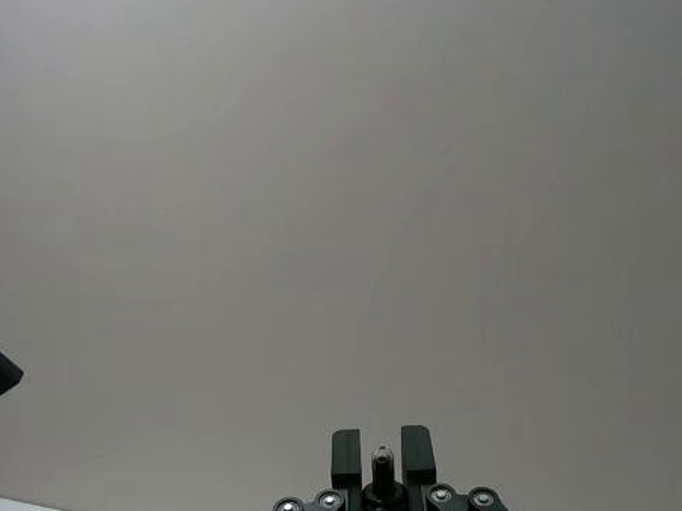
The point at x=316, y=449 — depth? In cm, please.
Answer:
Roughly 55.6 cm from the viewpoint.
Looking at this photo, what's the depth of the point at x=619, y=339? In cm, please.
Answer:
Looks like 40.3 cm.
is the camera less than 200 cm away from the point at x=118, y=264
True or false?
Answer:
True.
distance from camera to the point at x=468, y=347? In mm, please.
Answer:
Estimated at 461 mm.
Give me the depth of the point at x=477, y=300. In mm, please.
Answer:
Somewhere near 450 mm.
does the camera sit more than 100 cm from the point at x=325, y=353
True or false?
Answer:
False.
